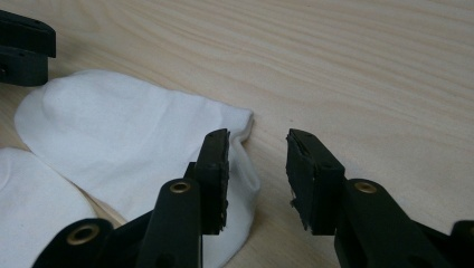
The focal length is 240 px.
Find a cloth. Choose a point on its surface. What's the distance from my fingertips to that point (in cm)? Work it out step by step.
Where the fingertips would meet: pixel (255, 148), depth ≈ 11.2 cm
Cloth: pixel (115, 131), depth ≈ 15.8 cm
Ahead = object depth − fingertip depth = 15.8 − 11.2 = 4.6 cm
Right of the fingertips ≈ -8.8 cm
Down from the fingertips ≈ -0.8 cm
Straight-line distance = √(ahead² + right² + down²) = √(4.6² + (-8.8)² + (-0.8)²) = 10.0 cm
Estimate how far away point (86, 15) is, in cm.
22.1
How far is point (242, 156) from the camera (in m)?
0.127
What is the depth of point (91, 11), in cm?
22.3
